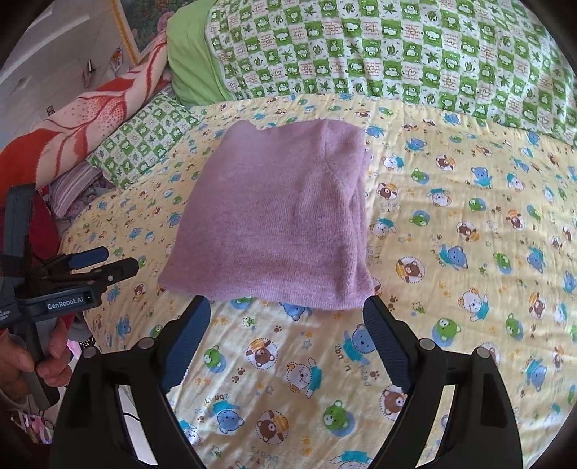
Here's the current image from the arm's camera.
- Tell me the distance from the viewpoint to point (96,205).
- Seen from the camera, point (96,205) lies at a depth of 50.3 cm.
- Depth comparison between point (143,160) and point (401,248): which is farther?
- Between point (401,248) and point (143,160), the one that lies farther from the camera is point (143,160).
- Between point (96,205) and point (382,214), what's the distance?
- In the real scene, point (96,205) and point (382,214) are separated by 75.7 cm, point to point.
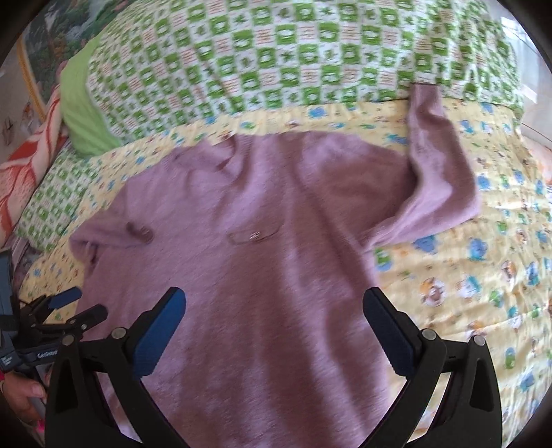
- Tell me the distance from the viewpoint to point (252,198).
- Seen from the camera, point (252,198) lies at a depth of 30.0 cm.
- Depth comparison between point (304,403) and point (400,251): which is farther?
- Between point (400,251) and point (304,403), the one that lies farther from the camera is point (400,251).
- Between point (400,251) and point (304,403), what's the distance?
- In the real scene, point (400,251) and point (304,403) are separated by 17.9 cm, point to point.
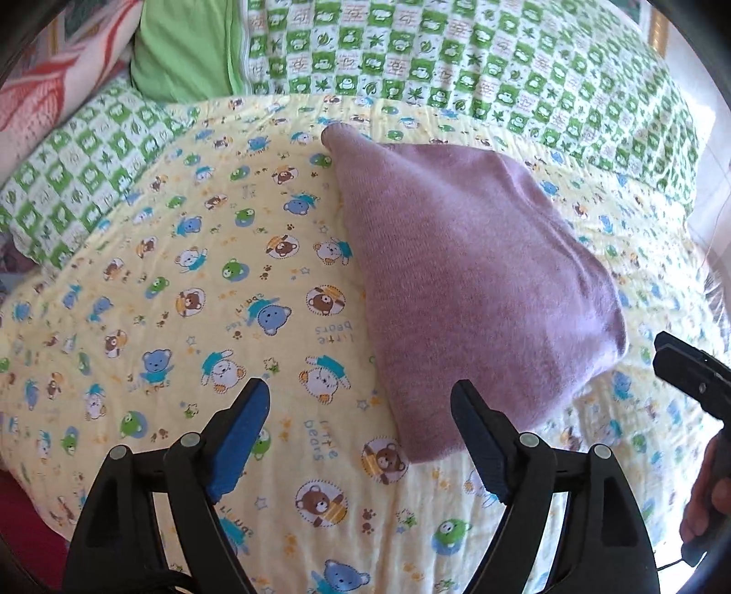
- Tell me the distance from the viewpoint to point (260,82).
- Seen from the camera, point (260,82) lies at a depth of 36.3 cm.
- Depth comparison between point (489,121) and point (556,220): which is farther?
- Between point (556,220) and point (489,121), the one that lies farther from the camera is point (489,121).
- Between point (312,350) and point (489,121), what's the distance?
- In the real scene, point (312,350) and point (489,121) are separated by 50.2 cm, point to point.
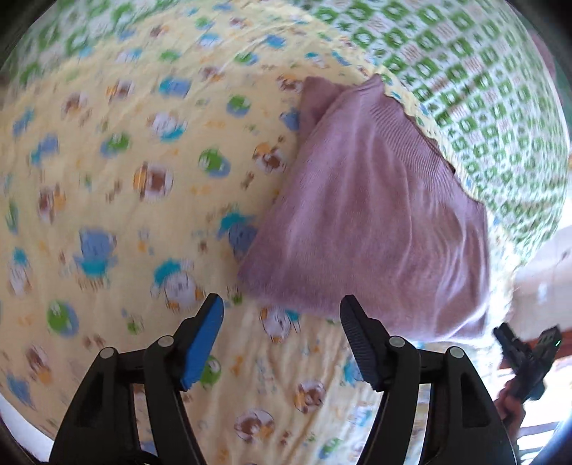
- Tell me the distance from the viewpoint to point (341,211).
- Seen from the camera, point (341,211) lies at a depth of 18.0 cm.
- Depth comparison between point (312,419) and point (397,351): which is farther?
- Between point (397,351) and point (312,419), the one that lies farther from the camera is point (312,419).
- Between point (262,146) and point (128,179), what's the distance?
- In the real scene, point (262,146) and point (128,179) are separated by 12.3 cm, point to point.
